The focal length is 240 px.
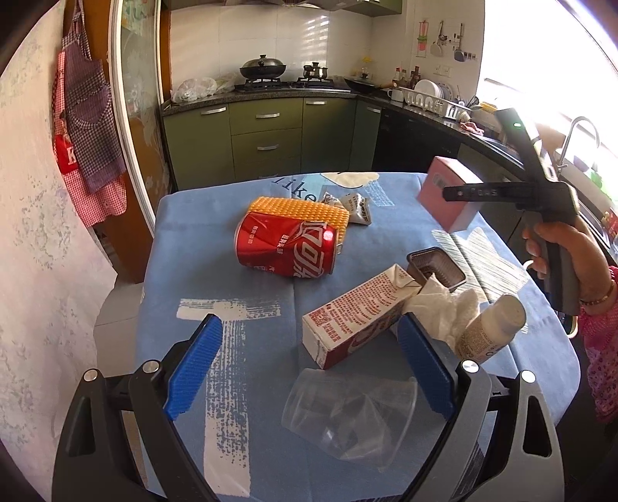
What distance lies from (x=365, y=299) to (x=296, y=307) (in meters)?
0.081

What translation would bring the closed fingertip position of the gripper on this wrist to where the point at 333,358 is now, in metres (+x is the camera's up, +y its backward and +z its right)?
(-0.053, -0.057, 0.023)

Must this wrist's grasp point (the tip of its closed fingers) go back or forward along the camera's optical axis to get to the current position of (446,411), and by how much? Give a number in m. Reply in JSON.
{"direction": "back", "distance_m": 0.076}

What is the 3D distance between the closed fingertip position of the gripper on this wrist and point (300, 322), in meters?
0.111

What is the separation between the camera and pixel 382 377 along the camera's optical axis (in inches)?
7.64

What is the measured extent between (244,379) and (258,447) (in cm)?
6.6

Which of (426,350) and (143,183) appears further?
(143,183)

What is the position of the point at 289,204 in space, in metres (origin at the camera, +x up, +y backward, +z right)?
(0.072, -0.331, -0.024)

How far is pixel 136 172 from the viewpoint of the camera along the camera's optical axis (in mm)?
661

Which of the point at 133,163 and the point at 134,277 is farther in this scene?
the point at 134,277

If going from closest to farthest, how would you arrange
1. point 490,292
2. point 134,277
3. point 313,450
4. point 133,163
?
point 313,450
point 490,292
point 133,163
point 134,277

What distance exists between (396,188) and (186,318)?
414 millimetres

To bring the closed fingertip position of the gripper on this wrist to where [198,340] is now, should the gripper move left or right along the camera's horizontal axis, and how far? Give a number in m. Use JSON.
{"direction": "left", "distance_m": 0.045}

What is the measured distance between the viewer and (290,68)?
57.37 inches

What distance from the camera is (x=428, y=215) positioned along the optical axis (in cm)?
38.9

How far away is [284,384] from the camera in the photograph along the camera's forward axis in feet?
0.619

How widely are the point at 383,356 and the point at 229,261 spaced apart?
0.211m

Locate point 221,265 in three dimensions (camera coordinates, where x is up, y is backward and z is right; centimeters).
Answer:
(-1.2, -28.4, -10.6)

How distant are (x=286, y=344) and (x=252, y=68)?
1595 mm

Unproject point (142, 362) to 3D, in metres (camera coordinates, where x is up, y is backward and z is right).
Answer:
(-0.111, -0.185, -0.170)

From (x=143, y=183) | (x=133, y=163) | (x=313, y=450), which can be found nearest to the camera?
(x=313, y=450)

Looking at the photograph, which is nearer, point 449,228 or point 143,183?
point 449,228

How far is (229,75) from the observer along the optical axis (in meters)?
1.326

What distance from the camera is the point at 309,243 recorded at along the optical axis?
23.9cm

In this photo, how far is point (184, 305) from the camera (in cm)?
24.0

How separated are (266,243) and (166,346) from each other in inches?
6.06

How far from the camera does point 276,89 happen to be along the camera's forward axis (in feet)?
4.003
